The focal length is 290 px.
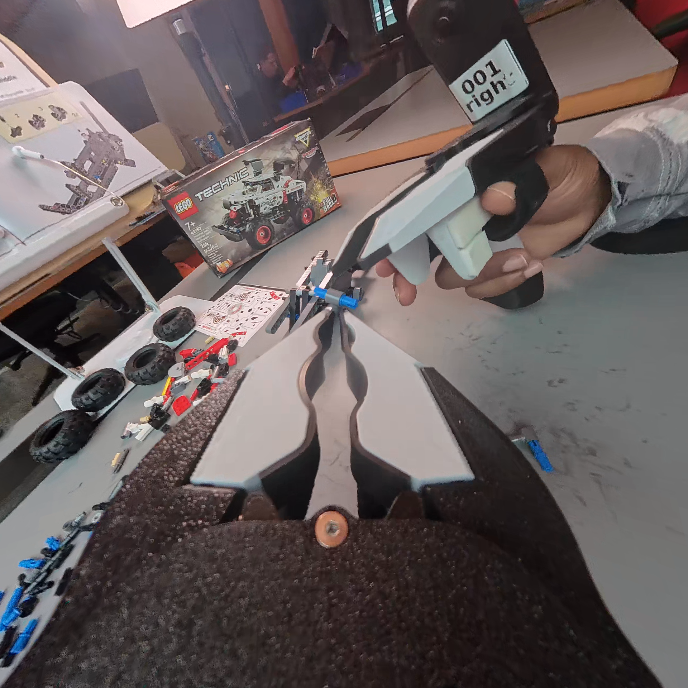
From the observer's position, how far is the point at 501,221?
159 millimetres

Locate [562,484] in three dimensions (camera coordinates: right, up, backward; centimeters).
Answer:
(11.5, -7.4, -15.2)

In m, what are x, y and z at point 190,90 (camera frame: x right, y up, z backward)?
(-1.765, 2.926, -3.327)

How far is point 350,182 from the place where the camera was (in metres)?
0.63

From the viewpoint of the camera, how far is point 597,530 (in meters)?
0.14

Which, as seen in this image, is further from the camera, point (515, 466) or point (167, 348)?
point (167, 348)

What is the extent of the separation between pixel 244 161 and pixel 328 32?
343.8 cm

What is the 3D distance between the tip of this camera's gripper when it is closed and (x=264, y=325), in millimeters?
229

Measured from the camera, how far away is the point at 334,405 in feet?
0.78

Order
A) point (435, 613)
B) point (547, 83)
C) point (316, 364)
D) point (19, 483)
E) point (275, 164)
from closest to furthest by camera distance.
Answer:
1. point (435, 613)
2. point (316, 364)
3. point (547, 83)
4. point (19, 483)
5. point (275, 164)

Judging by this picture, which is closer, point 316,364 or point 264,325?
point 316,364

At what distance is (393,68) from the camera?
3.35 m

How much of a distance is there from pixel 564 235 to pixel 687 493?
16.0 cm

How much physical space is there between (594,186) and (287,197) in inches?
16.75

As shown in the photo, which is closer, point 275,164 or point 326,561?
point 326,561

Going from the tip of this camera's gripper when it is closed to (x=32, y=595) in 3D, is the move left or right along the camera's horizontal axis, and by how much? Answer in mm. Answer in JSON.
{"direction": "left", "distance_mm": 226}

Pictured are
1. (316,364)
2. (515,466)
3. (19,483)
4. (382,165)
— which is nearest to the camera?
(515,466)

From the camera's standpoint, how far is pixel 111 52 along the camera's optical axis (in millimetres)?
2907

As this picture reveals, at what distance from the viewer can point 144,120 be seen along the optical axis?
4.933 ft

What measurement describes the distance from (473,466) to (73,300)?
1852 mm

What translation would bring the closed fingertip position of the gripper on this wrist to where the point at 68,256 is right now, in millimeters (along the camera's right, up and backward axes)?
(-307, 83, -169)

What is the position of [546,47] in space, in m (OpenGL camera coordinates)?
(0.522, 0.763, -0.743)

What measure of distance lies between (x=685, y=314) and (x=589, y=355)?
0.220ft

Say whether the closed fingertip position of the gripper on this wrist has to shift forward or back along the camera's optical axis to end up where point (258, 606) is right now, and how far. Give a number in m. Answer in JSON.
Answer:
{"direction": "back", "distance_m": 0.110}

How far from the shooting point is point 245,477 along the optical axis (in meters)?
0.06

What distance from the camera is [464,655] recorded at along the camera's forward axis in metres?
0.04
